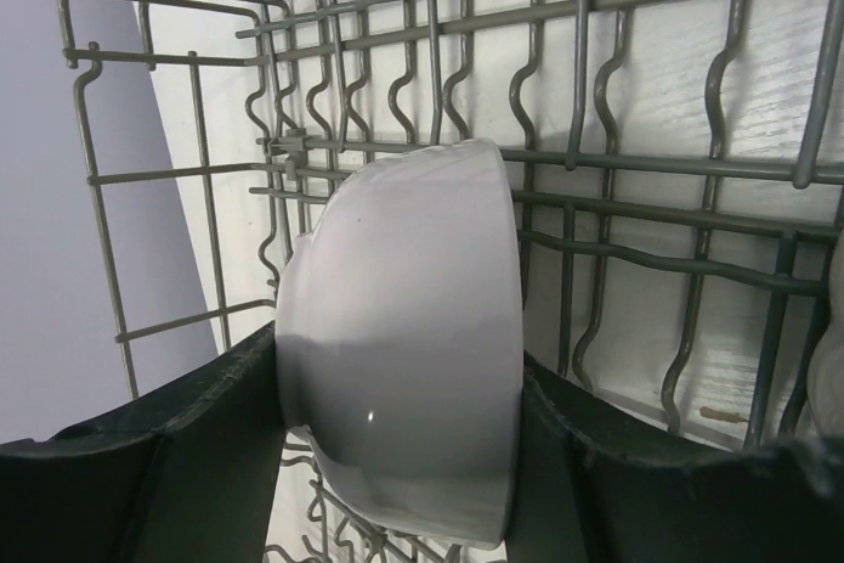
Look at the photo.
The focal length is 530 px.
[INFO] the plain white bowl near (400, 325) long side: 3 inches
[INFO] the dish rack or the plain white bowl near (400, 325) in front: the plain white bowl
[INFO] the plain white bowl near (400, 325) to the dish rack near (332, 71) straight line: 7 inches
